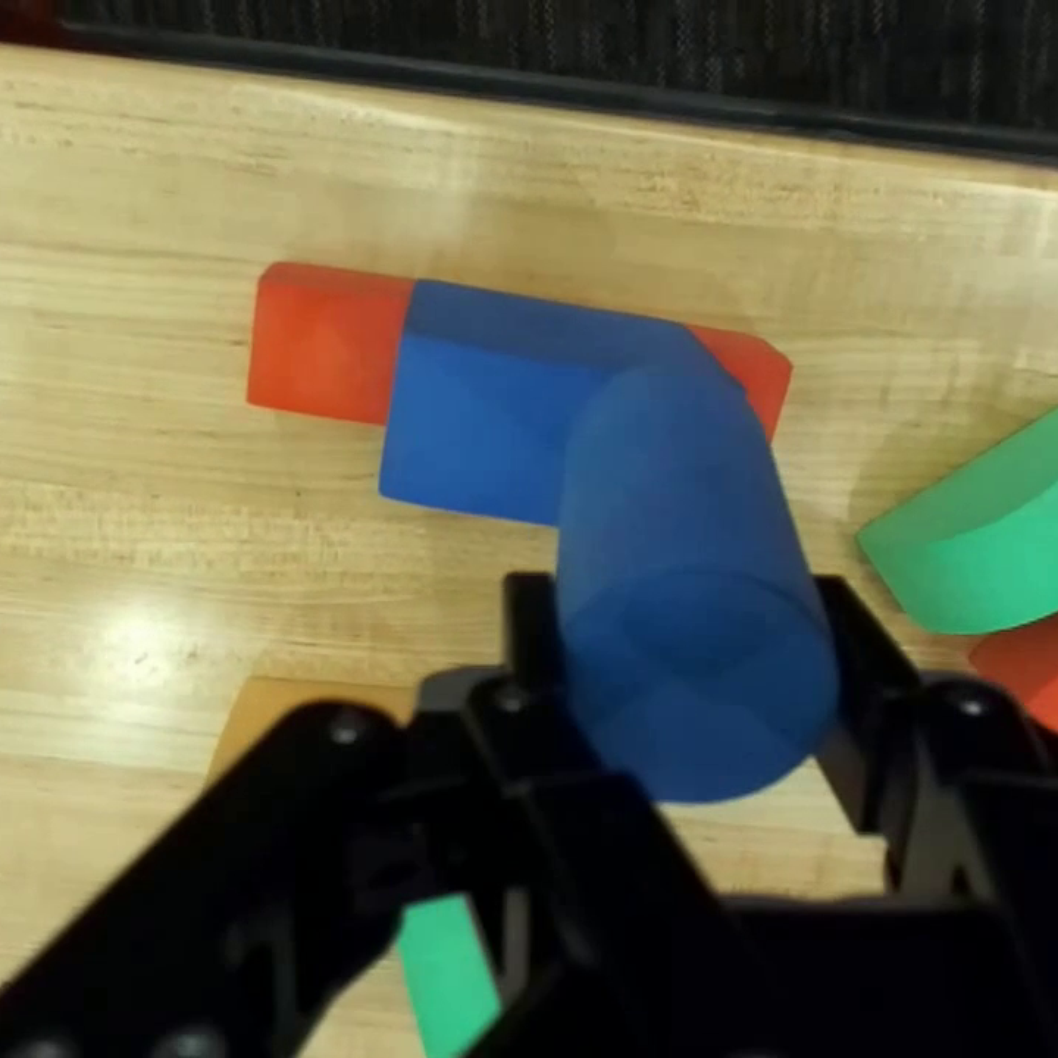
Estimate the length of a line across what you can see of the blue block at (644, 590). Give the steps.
Physical size ≈ 3.4 cm
Opposite edges: (558, 608), (803, 559)
Size in pixels = √((803 − 558)² + (608 − 559)²) = 250 px
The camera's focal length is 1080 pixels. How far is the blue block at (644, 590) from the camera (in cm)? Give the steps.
Distance from the camera = focal length × physical size ÷ size in pixels = 1080 × 3.4 ÷ 250 = 14.7 cm
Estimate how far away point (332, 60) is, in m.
1.245
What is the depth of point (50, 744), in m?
0.386
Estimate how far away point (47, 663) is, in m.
0.374
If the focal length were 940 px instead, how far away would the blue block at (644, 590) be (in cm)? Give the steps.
Distance from the camera = focal length × physical size ÷ size in pixels = 940 × 3.4 ÷ 250 = 12.8 cm
